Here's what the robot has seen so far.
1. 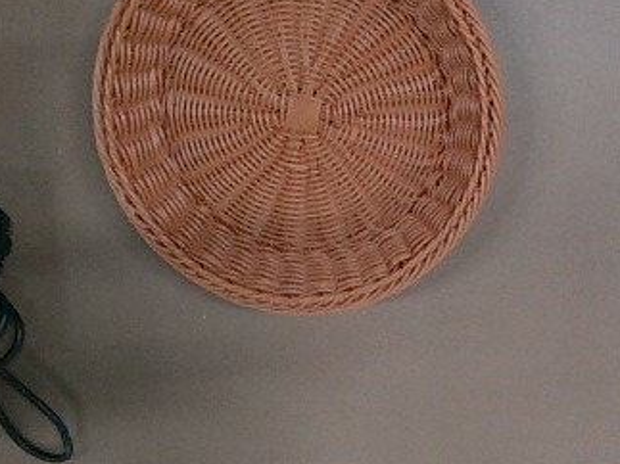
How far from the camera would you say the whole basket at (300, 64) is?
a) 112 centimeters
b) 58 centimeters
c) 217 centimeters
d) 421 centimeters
b
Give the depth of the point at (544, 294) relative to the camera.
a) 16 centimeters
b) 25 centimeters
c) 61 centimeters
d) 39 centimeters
c
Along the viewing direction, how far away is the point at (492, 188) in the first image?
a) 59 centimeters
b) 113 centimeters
a
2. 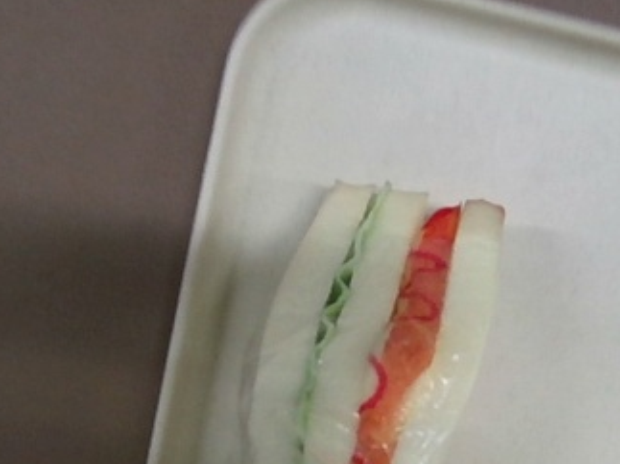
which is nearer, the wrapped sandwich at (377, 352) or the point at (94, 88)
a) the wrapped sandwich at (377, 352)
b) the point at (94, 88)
a
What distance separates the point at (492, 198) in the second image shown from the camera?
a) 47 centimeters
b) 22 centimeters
b
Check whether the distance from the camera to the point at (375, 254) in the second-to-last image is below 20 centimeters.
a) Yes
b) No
b
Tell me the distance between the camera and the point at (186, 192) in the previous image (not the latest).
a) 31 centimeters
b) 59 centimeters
b
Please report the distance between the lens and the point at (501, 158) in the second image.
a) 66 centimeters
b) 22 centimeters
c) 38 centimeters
b
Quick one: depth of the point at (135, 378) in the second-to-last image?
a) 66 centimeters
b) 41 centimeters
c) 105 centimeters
a
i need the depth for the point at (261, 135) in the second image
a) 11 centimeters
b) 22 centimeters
b
